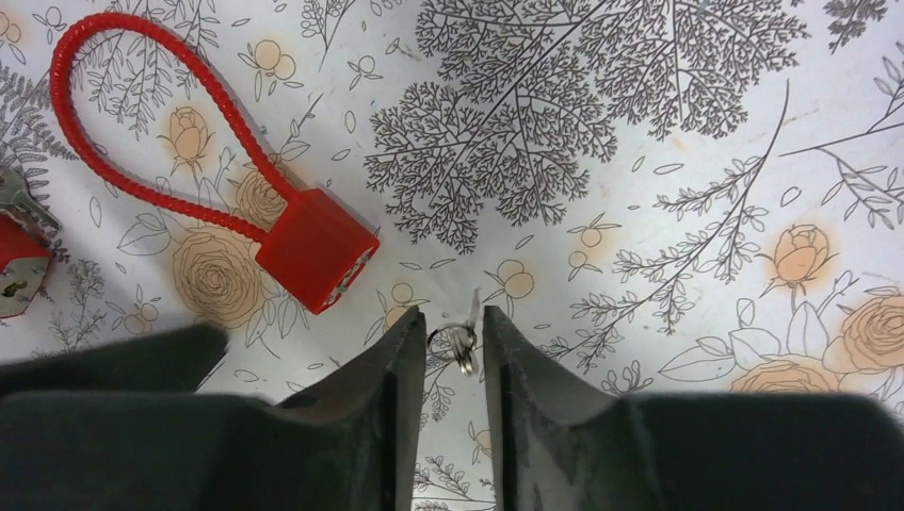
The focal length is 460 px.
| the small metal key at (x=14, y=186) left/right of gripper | left |
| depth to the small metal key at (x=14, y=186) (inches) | 7.5 |
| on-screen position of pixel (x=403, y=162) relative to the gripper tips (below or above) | above |
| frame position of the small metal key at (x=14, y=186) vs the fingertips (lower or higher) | higher |
